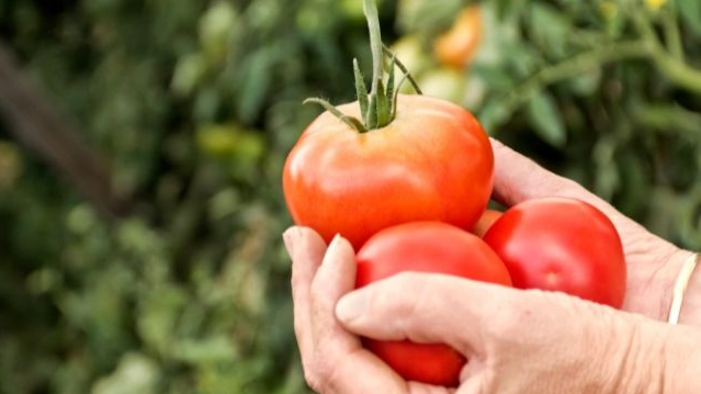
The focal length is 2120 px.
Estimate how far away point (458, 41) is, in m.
1.089
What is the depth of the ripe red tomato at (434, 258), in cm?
77.5
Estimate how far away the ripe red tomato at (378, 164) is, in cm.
80.1
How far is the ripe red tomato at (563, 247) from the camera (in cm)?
80.1
